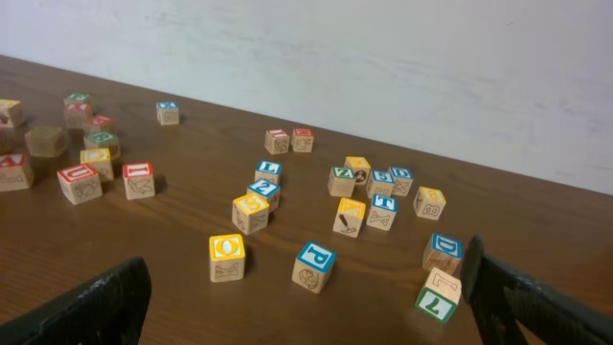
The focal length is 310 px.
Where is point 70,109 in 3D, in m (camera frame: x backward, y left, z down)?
(-0.456, 0.346, -0.091)

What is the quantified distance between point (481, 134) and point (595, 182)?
0.23m

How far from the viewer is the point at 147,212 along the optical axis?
1.124 feet

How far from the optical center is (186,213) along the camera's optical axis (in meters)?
0.35

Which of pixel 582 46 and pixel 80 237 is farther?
pixel 582 46

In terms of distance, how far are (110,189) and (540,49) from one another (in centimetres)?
65.5

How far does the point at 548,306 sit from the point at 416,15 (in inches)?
21.13

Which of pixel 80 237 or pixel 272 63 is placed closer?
pixel 80 237

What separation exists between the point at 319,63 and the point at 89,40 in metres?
0.48

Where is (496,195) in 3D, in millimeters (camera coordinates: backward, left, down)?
(-508, -318, 41)

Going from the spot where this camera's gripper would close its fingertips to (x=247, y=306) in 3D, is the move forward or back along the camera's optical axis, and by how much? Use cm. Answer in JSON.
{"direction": "forward", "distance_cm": 17.2}

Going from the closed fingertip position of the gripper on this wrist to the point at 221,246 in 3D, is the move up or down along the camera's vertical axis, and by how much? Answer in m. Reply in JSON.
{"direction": "down", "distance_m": 0.032}

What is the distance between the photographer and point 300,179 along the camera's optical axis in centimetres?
45.1

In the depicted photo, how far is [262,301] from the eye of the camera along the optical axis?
0.27 metres

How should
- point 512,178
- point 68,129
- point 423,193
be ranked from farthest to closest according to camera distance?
point 512,178 → point 68,129 → point 423,193

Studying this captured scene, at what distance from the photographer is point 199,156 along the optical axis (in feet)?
1.51

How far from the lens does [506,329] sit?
3.12 inches

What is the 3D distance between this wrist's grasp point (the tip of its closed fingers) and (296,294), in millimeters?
205

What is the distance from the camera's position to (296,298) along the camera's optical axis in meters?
0.28

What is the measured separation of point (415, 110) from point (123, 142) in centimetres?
49.4

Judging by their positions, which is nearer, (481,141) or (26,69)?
(481,141)

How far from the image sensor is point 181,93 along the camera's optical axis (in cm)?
65.2

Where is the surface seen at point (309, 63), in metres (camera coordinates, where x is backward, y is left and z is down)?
(-0.571, -0.011, -0.198)

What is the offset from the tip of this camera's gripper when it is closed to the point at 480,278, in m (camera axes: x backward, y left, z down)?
(0.010, -0.048, -0.006)

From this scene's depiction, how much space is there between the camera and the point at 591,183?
577 millimetres

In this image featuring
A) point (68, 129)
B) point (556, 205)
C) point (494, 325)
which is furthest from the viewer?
point (556, 205)

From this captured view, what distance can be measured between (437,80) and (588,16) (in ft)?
0.72
